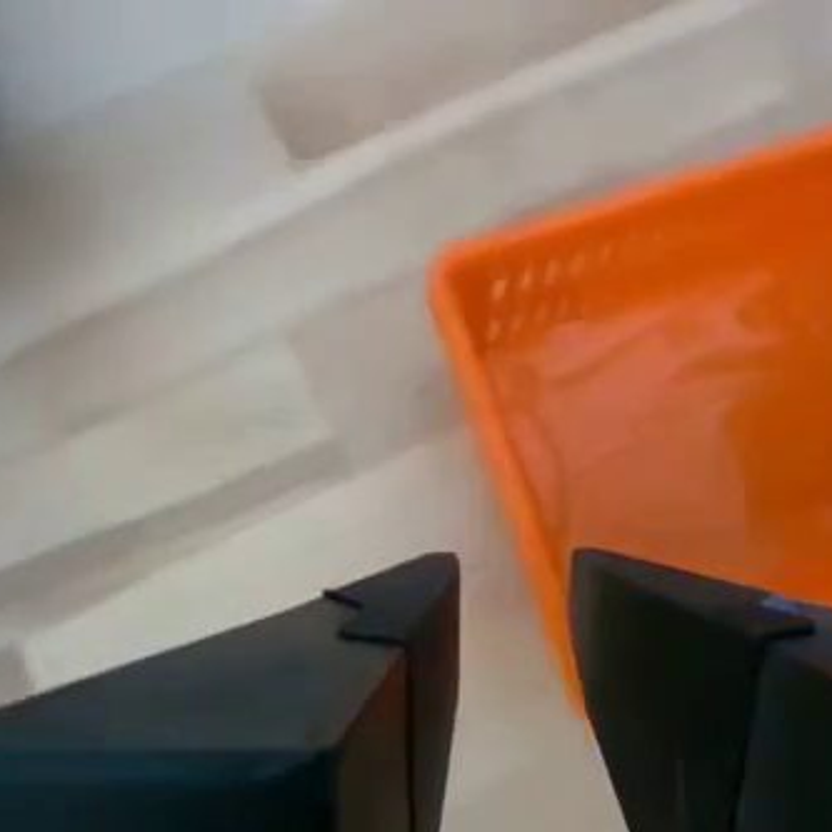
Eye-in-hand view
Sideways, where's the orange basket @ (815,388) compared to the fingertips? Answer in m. right by 0.11
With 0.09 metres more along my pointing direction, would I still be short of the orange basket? Yes
